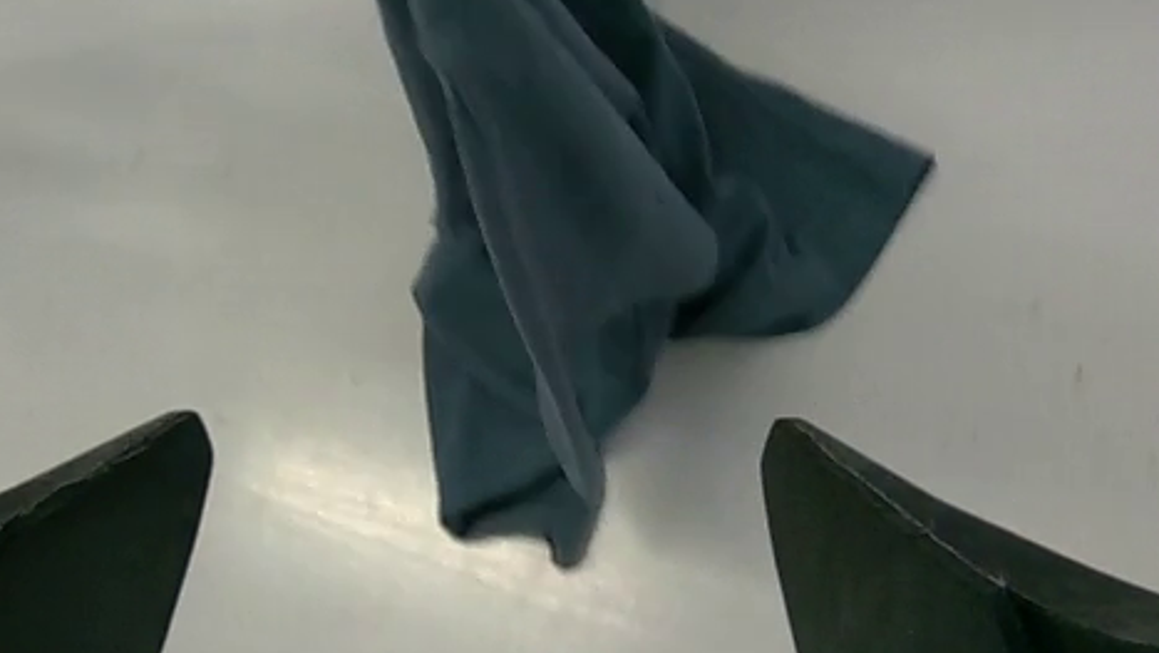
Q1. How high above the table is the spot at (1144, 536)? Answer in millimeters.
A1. 0

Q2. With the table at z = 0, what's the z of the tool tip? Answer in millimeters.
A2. 326

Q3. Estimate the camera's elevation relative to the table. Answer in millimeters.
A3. 468

